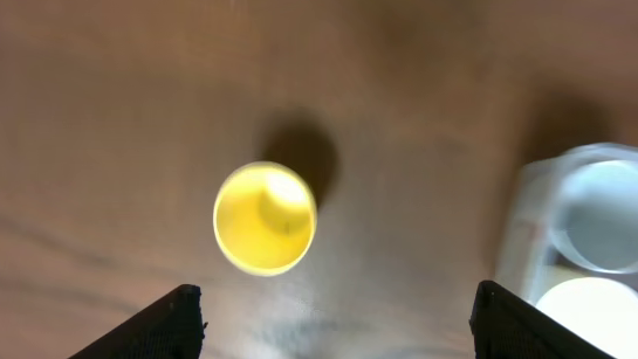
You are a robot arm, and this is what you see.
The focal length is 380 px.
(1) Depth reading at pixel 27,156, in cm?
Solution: Approx. 38.7 cm.
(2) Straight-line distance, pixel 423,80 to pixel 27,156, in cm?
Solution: Approx. 39.8 cm.
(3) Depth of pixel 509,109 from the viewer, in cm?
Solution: Approx. 33.8 cm.
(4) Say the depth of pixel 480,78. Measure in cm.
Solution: Approx. 34.0 cm.
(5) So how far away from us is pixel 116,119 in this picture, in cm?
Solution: Approx. 37.6 cm.
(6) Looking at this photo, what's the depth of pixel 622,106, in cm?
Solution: Approx. 32.8 cm.
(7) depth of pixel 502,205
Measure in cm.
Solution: Approx. 34.3 cm.
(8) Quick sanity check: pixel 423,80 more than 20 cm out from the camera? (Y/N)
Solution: Y.
